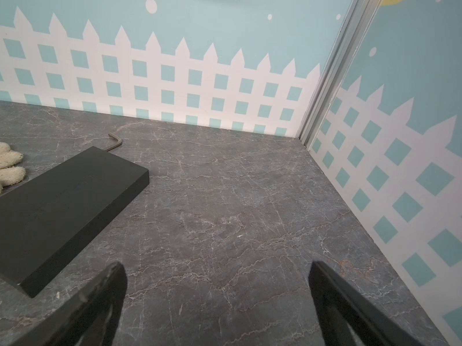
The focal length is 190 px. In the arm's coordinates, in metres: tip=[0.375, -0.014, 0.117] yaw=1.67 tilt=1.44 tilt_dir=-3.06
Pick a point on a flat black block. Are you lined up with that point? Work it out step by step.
Flat black block: at (46, 219)
Where the gripper would land, going straight down: below the image
Offset right in the image: about -0.156 m
Offset up in the image: about 0.082 m
Image right, in the arm's axes = (cos(yaw), sin(yaw)) = (cos(1.67), sin(1.67)) = (-0.099, 0.995)
Image up, in the arm's axes = (-sin(yaw), cos(yaw)) = (-0.995, -0.099)
Move = offset right * image right + offset up * image up = -0.156 * (-0.099, 0.995) + 0.082 * (-0.995, -0.099) = (-0.066, -0.163) m
Target = tip + move = (0.375, -0.014) + (-0.066, -0.163) = (0.309, -0.177) m
Distance to move = sqrt((-0.066)^2 + (-0.163)^2) = 0.176 m
Lined up (within 0.02 m)? 0.176 >= 0.02, so no
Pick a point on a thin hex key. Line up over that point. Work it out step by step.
Thin hex key: at (120, 142)
Where the gripper would land, going straight down: below the image
Offset right in the image: about -0.158 m
Offset up in the image: about 0.260 m
Image right, in the arm's axes = (cos(yaw), sin(yaw)) = (cos(1.67), sin(1.67)) = (-0.099, 0.995)
Image up, in the arm's axes = (-sin(yaw), cos(yaw)) = (-0.995, -0.099)
Move = offset right * image right + offset up * image up = -0.158 * (-0.099, 0.995) + 0.260 * (-0.995, -0.099) = (-0.243, -0.183) m
Target = tip + move = (0.375, -0.014) + (-0.243, -0.183) = (0.132, -0.197) m
Distance to move = sqrt((-0.243)^2 + (-0.183)^2) = 0.304 m
Already lined up (within 0.02 m)? 0.304 >= 0.02, so no
